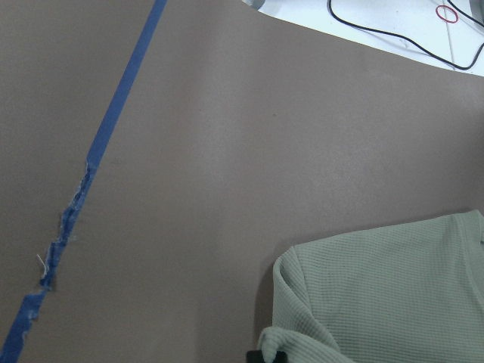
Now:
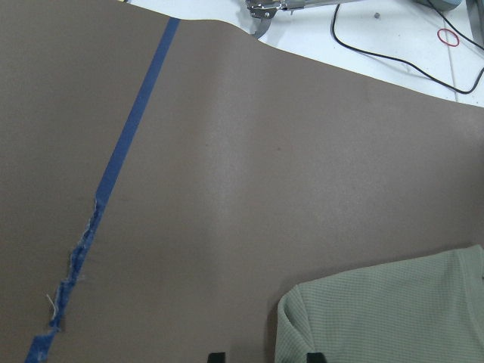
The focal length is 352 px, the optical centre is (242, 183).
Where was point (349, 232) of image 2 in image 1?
[345, 196]
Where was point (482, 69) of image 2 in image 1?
[481, 46]
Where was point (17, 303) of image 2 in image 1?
[7, 263]
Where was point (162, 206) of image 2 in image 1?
[155, 170]
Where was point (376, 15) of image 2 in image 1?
out of view
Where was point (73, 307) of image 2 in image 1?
[64, 267]
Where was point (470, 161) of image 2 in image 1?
[468, 128]
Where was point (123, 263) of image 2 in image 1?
[115, 224]
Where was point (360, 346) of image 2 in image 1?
[357, 308]
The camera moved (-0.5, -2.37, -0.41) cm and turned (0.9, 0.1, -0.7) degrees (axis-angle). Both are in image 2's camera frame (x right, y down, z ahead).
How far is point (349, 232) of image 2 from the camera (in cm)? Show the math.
Match in image 1: (345, 196)
Lens distortion: small
Corrected for the turn = (345, 196) rotated by (-0.9, -0.1, 0.7) degrees = (344, 203)
Shift in y = 203 - 232 = -29 px
Pixels from centre = 203 - 183 = 20 px
Depth = (focal length · move down - pixels from centre · move ahead) / shift = (352 · (-2.37) - 20 · (-0.41)) / (-29) = (-834.24 - (-8.2)) / (-29) = -826.04 / (-29) = 28.5 cm
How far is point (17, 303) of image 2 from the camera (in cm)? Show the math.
Match in image 1: (7, 263)
Lens distortion: small
Corrected for the turn = (7, 263) rotated by (-0.9, -0.1, 0.7) degrees = (4, 266)
Shift in y = 266 - 303 = -37 px
Pixels from centre = 266 - 183 = 83 px
Depth = (focal length · move down - pixels from centre · move ahead) / shift = (352 · (-2.37) - 83 · (-0.41)) / (-37) = (-834.24 - (-34.03)) / (-37) = -800.21 / (-37) = 21.6 cm
